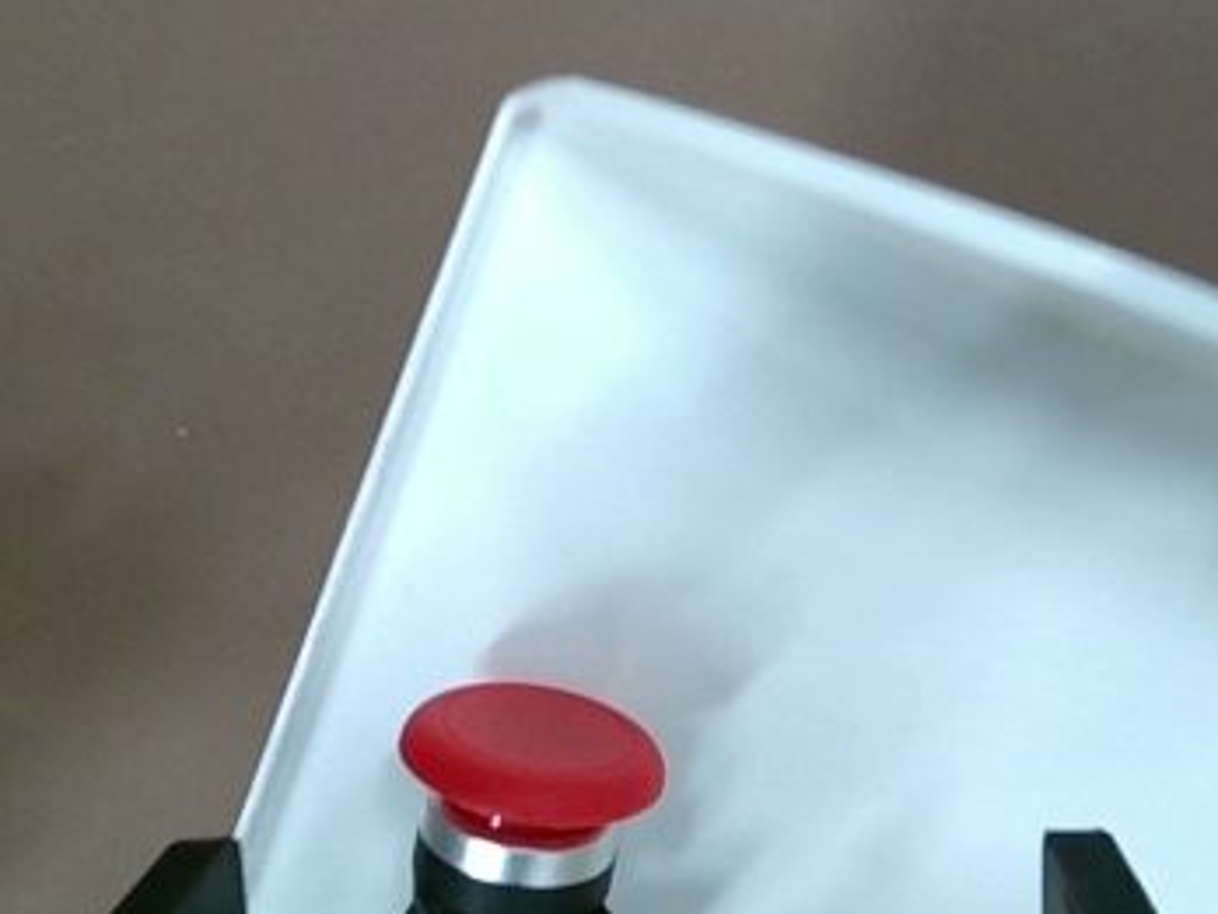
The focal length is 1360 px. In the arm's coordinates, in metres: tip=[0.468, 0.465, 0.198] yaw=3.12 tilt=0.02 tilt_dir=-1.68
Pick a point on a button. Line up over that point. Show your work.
Button: pixel (523, 849)
Going straight down, the gripper lands at: (653, 776)
Offset right in the picture: about -0.018 m
Offset up in the picture: about -0.008 m
Picture right, in the arm's axes = (cos(yaw), sin(yaw)) = (cos(3.12), sin(3.12)) = (-1.000, 0.022)
Picture up, in the arm's axes = (-sin(yaw), cos(yaw)) = (-0.022, -1.000)
Move = offset right * picture right + offset up * picture up = -0.018 * (-1.000, 0.022) + (-0.008) * (-0.022, -1.000) = (0.018, 0.008) m
Target = tip + move = (0.468, 0.465) + (0.018, 0.008) = (0.486, 0.473) m
Length of the move = sqrt(0.018^2 + 0.008^2) = 0.01970 m
Lined up to begin with (within 0.02 m)? 0.01970 < 0.02, so yes
